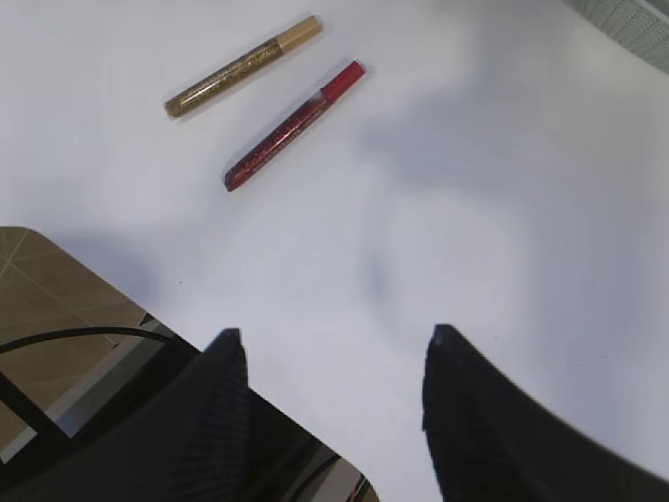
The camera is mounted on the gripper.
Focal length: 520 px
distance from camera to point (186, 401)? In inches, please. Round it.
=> 3
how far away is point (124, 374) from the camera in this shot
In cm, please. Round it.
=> 79
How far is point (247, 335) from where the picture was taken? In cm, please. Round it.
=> 39
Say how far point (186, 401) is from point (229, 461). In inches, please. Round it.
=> 1
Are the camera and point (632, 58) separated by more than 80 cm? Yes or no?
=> no
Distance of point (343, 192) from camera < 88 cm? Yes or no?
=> yes
